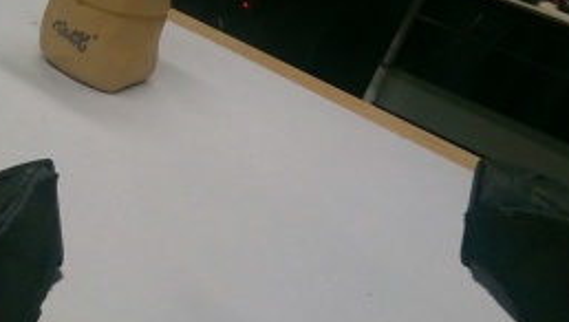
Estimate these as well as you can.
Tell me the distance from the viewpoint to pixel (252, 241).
24.8 centimetres
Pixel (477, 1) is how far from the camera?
103.9 centimetres
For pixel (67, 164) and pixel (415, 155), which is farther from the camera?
Pixel (415, 155)
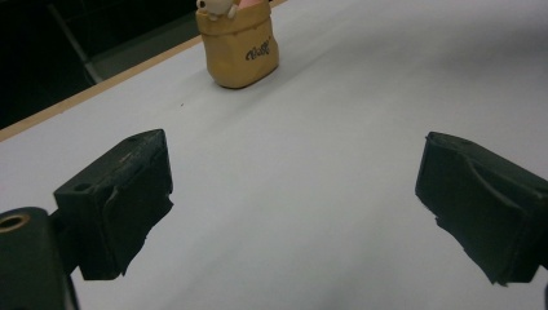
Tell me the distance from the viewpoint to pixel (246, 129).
25.2 centimetres
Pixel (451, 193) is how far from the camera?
7.9 centimetres
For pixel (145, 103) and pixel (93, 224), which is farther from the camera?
Pixel (145, 103)
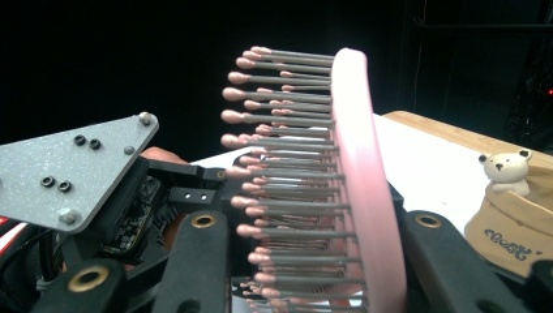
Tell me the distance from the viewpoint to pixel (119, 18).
87.2 centimetres
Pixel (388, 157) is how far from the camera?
44.2 centimetres
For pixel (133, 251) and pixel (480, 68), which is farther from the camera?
Pixel (480, 68)
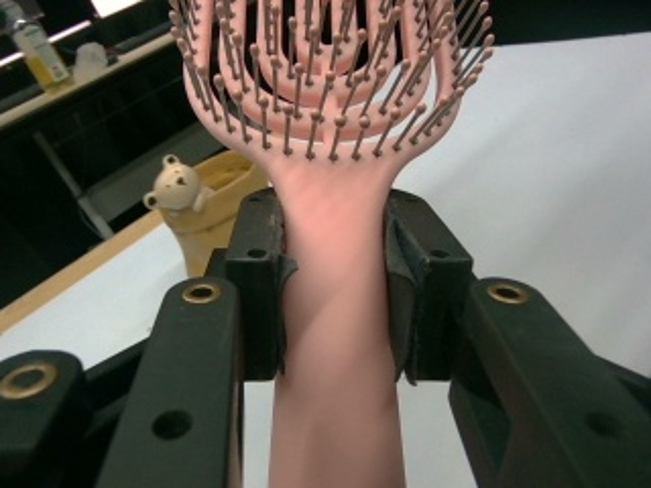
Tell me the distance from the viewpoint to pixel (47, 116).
94.7 centimetres
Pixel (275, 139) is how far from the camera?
9.5 centimetres
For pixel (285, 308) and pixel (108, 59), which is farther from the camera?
Pixel (108, 59)
